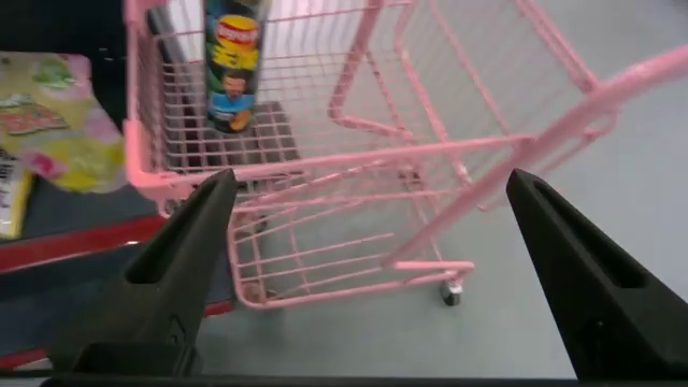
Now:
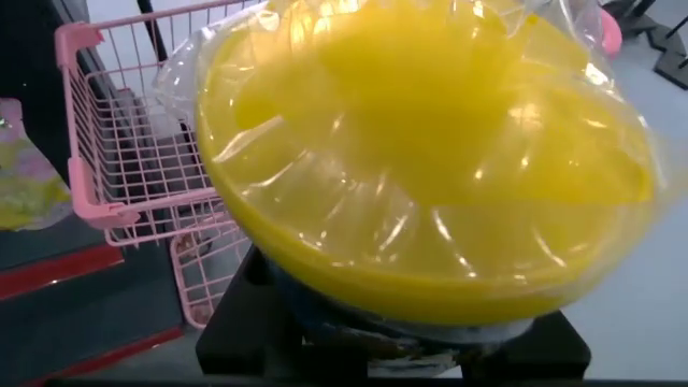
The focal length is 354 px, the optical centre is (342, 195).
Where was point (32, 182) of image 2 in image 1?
[98, 144]
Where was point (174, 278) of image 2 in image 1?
[227, 254]
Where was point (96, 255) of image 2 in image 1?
[153, 224]
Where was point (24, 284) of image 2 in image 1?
[88, 245]
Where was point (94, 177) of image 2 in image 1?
[152, 144]
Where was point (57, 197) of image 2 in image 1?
[120, 162]
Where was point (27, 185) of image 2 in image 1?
[93, 147]
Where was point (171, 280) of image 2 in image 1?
[225, 254]
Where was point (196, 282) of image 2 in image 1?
[248, 259]
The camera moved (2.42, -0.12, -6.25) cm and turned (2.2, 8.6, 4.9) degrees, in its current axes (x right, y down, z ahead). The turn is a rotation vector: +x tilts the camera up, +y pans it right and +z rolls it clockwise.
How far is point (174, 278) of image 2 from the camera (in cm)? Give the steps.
Same point in image 1: (227, 254)
Lens distortion: small
Without the rotation = (227, 254) rotated by (-2.2, -8.6, -4.9) degrees = (170, 285)
Parallax in y = 285 - 278 = 7 px, too small to triangulate
Estimated depth ~ 91.5 cm
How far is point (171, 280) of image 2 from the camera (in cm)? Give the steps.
Same point in image 1: (225, 254)
Lens distortion: small
Without the rotation = (225, 254) rotated by (-2.2, -8.6, -4.9) degrees = (168, 285)
Parallax in y = 285 - 280 = 5 px, too small to triangulate
Estimated depth ~ 91.0 cm
